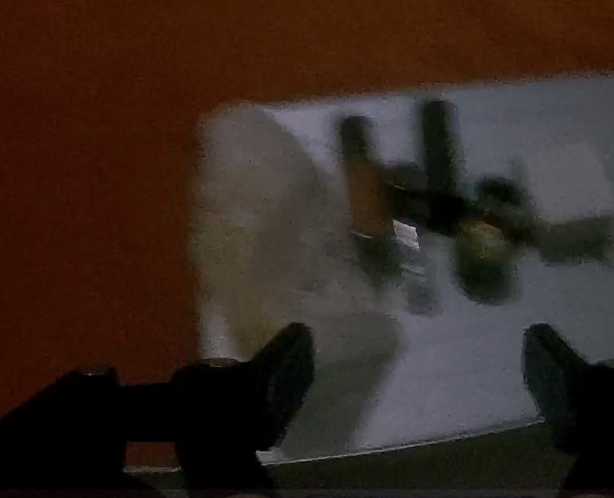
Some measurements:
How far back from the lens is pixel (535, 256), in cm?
about 34.1 cm
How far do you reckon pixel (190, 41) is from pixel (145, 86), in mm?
about 60 mm
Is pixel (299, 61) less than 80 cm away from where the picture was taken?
yes
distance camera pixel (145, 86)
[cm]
about 47.3 cm
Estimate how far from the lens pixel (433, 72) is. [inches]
about 17.9 in
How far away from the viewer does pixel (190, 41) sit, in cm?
about 49.3 cm
